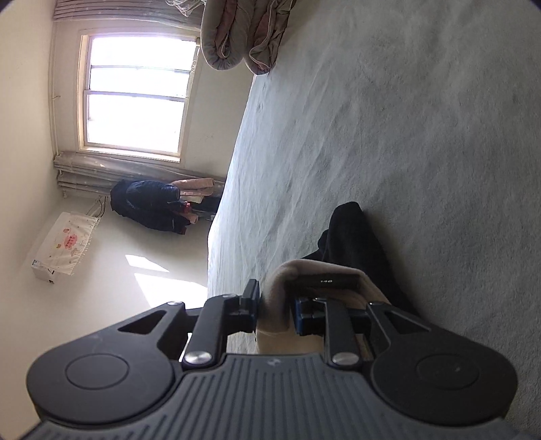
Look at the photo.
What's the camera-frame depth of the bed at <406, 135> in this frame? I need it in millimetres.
Roughly 150mm.
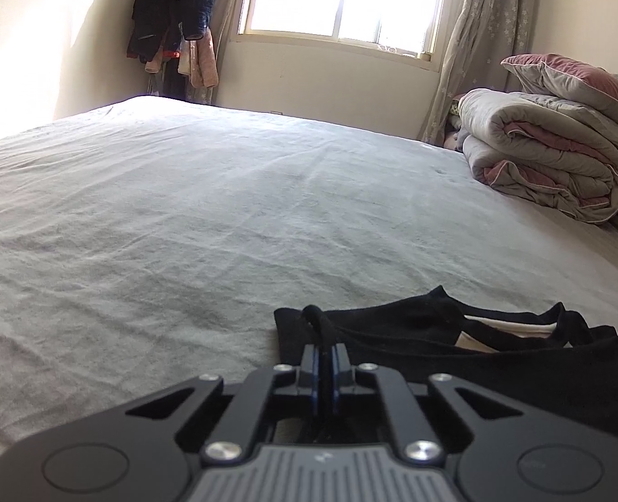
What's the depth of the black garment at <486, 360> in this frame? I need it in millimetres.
Roughly 207mm.
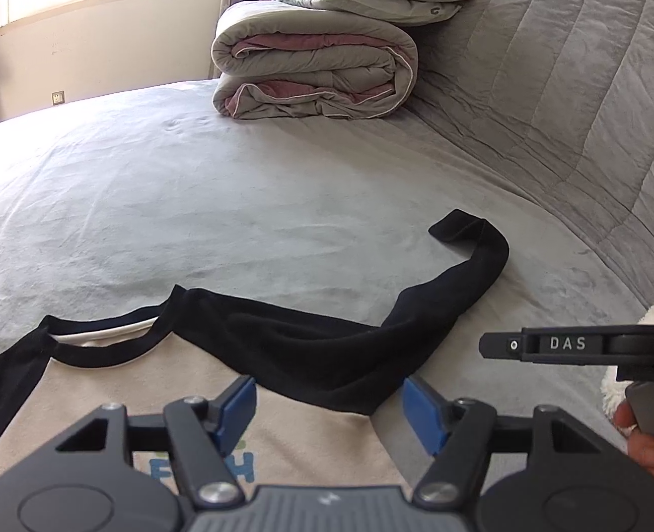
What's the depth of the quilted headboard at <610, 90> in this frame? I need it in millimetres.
Roughly 467mm.
